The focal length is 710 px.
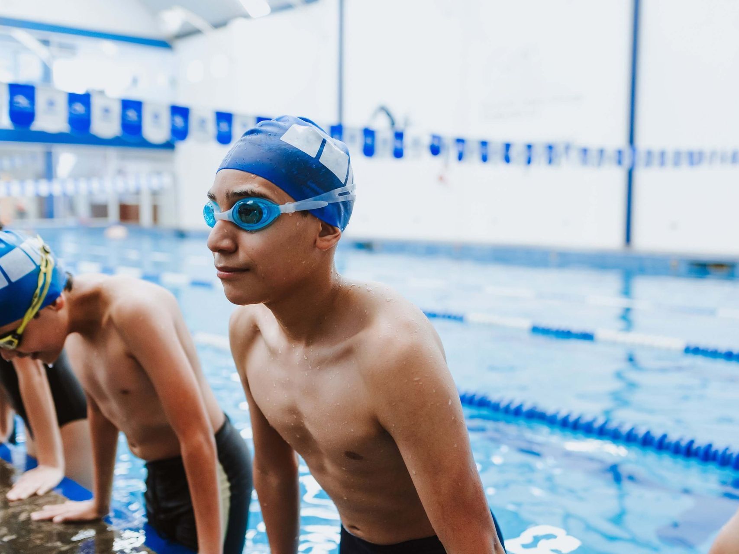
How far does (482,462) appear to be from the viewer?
421 centimetres

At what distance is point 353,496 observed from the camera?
1.48 metres

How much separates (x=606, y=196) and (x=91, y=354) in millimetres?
13303

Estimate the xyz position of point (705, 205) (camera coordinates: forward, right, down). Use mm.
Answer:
(12660, 6036, -1289)

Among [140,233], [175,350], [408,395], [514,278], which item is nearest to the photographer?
[408,395]

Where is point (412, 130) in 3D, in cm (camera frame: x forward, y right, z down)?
(1756, 107, -362)

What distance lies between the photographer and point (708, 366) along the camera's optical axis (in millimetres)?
5909

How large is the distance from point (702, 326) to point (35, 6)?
77.2 ft

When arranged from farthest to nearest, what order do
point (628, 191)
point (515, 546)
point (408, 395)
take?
point (628, 191) > point (515, 546) > point (408, 395)

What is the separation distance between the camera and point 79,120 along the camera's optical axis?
725 cm

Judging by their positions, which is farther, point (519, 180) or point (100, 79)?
point (100, 79)

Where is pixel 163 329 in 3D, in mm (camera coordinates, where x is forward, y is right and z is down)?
(1873, -537, 137)

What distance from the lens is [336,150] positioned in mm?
1302

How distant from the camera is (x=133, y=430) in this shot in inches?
89.1

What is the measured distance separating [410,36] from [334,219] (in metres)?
17.2

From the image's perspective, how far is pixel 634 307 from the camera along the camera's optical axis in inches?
340

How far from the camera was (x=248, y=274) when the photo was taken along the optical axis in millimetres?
1244

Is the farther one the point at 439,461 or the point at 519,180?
the point at 519,180

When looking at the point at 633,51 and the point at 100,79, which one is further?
the point at 100,79

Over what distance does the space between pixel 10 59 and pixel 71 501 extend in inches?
1000

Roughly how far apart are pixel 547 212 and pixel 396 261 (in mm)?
3501

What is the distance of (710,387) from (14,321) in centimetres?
502

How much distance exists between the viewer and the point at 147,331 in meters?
1.86
